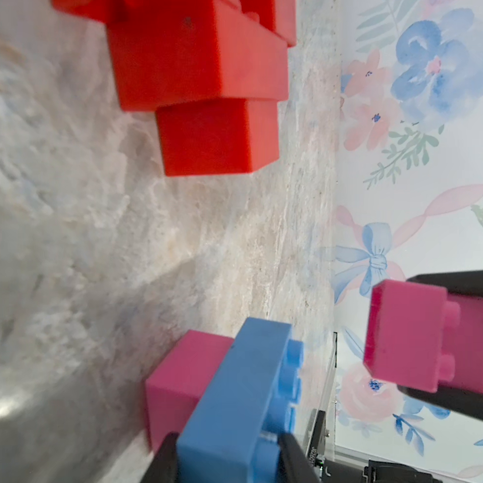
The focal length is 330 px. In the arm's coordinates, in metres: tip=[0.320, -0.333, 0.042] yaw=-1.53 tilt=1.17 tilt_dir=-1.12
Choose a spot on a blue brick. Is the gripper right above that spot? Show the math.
Blue brick: at (236, 418)
Where the gripper would land: (158, 423)
Error right in the picture ≈ -0.008 m, after correcting for the viewing angle (in raw pixels, the point is right of the landing spot)
Error up in the picture ≈ 0.013 m
Picture right, in the arm's axes = (cos(yaw), sin(yaw)) = (cos(-1.53), sin(-1.53)) = (0.041, -0.999)
Picture up, in the arm's axes = (-sin(yaw), cos(yaw)) = (0.999, 0.041)
Move = error right * picture right + error up * picture up = -0.008 * (0.041, -0.999) + 0.013 * (0.999, 0.041) = (0.013, 0.009) m
Goal = tip + move = (0.320, -0.333) + (0.013, 0.009) = (0.333, -0.324) m
Length of the move = sqrt(0.013^2 + 0.009^2) = 0.016 m
Lined up (within 0.02 m)? 0.016 < 0.02, so yes
